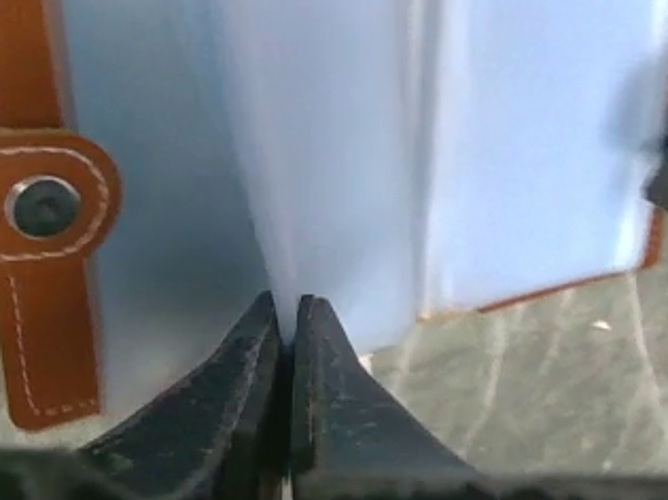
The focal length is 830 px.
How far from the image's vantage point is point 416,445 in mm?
84

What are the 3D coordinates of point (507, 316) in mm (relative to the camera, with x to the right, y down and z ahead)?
(42, 16, 202)

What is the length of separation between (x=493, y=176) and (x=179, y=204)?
0.067 meters

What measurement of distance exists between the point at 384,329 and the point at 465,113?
0.152ft

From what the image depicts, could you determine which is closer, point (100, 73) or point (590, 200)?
point (100, 73)

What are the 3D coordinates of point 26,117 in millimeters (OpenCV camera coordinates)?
(-47, -20, 126)

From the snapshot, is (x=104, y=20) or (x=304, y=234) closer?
(x=104, y=20)

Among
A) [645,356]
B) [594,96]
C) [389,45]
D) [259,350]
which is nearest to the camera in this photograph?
[259,350]

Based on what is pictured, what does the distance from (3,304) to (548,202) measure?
11.3cm

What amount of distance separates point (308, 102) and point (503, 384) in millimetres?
103

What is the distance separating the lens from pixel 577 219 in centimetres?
18.9

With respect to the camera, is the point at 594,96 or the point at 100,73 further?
the point at 594,96

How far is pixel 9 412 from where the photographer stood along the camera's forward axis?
5.70 inches

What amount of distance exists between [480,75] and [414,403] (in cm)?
8.0

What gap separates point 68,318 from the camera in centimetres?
14.2

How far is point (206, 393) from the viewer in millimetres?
107

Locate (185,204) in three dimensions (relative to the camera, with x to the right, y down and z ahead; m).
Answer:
(-0.026, -0.008, 0.143)

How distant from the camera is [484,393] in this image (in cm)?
20.9

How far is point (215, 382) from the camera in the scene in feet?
0.365

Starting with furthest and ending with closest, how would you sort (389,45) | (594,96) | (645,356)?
1. (645,356)
2. (594,96)
3. (389,45)

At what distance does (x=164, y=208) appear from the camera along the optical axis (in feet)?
0.467

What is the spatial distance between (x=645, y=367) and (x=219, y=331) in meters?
0.135

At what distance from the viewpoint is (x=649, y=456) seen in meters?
0.252
